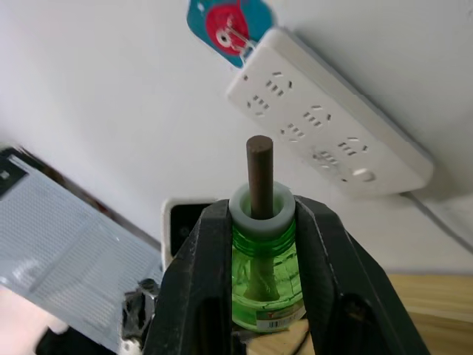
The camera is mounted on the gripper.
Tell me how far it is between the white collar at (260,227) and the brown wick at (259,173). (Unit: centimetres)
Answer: It comes to 1.6 centimetres.
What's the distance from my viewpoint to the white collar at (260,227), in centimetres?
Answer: I'd say 8.4 centimetres.
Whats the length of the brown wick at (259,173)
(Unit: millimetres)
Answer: Around 25 millimetres, longest side.
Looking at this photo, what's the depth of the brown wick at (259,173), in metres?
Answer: It's 0.080 metres away.
